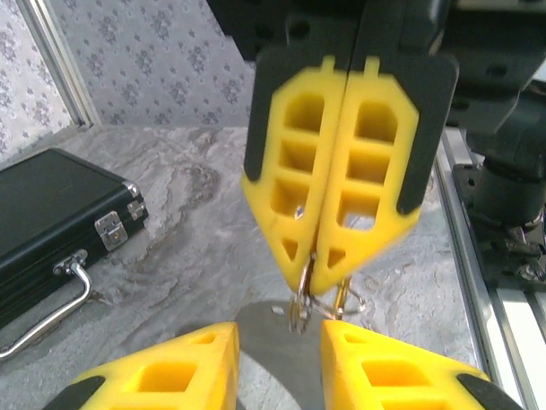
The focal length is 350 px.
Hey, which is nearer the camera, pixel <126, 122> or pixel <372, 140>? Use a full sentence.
In the comparison between pixel <126, 122> and pixel <372, 140>, the closer to the camera is pixel <372, 140>.

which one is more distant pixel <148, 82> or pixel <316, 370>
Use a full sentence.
Of pixel <148, 82> and pixel <316, 370>, the more remote from the camera is pixel <148, 82>.

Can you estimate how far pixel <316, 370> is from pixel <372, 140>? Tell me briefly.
Straight-line distance, pixel <372, 140> to pixel <316, 370>: 0.222 meters.

